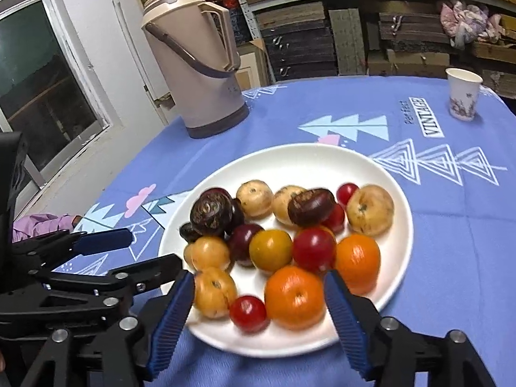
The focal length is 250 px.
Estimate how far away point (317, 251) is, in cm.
17.0
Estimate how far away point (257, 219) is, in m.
0.285
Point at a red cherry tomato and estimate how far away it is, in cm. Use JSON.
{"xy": [247, 312], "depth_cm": 17.8}
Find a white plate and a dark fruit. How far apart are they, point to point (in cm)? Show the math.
White plate: at (310, 165), depth ≈ 30.9 cm
Dark fruit: at (313, 206), depth ≈ 19.9 cm
Offset in the image plane ≈ 5.9 cm
Depth offset = 30.9 - 19.9 = 11.0 cm
Distance = √(offset in the image plane² + depth offset²) = √(5.9² + 11.0²) = 12.5 cm
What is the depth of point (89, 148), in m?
1.139
